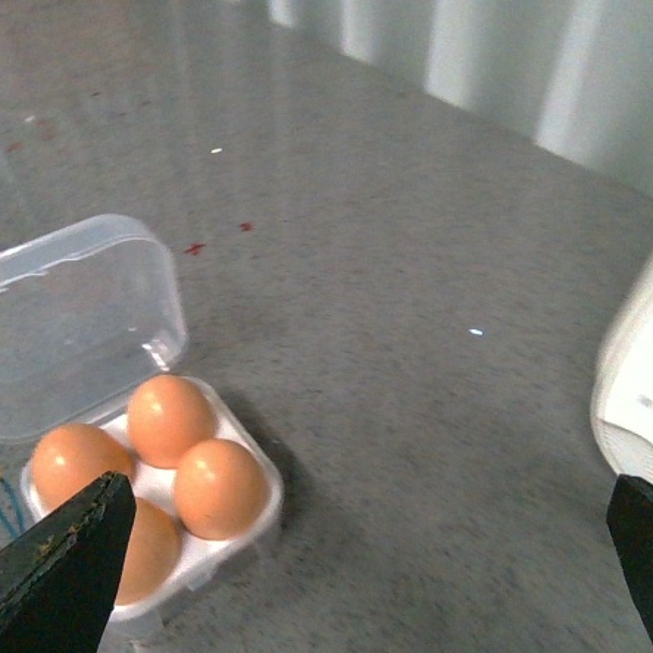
For the fingertips to be even with the egg at (221, 489), the arm must advance 11.1 centimetres.
Relative to the gripper, the egg at (221, 489) is on the left.
